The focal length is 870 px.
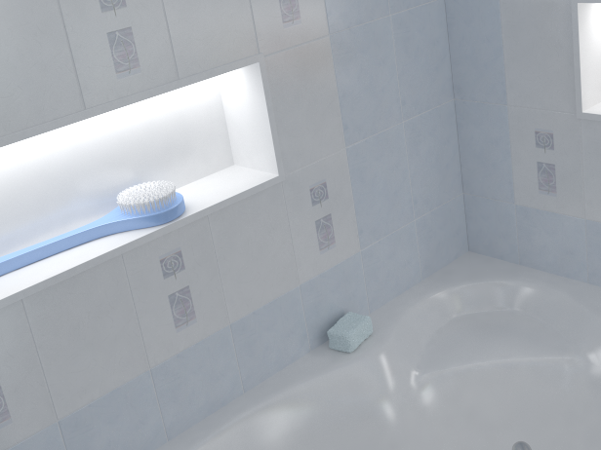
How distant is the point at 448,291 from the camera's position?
279 cm

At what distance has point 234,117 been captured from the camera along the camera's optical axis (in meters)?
2.40

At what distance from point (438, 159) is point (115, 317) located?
121 cm

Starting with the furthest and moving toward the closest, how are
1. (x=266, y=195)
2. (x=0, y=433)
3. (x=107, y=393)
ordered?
(x=266, y=195)
(x=107, y=393)
(x=0, y=433)

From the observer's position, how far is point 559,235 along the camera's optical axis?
2.68 m

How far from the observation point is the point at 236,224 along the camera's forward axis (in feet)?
7.50

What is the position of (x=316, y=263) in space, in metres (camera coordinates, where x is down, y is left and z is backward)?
(0.11, -0.05, -2.52)

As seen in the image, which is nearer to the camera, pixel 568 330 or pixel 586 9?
pixel 586 9

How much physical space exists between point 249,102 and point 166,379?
2.47 feet

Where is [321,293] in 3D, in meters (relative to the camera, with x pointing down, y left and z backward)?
(0.20, -0.06, -2.55)

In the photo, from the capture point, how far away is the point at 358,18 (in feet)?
7.98

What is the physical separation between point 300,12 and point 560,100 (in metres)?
0.81

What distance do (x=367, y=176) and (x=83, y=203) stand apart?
84 cm

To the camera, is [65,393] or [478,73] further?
[478,73]

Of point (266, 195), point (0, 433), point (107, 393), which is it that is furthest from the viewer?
point (266, 195)

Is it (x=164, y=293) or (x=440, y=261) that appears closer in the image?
(x=164, y=293)

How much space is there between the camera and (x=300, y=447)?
94.5 inches

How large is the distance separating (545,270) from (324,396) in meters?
0.87

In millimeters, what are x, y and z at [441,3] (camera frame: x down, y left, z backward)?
(-694, -441, -2655)

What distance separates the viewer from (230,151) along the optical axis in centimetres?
247

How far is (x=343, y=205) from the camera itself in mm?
2541

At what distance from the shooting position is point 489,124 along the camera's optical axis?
272cm

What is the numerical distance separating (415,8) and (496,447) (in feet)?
4.35
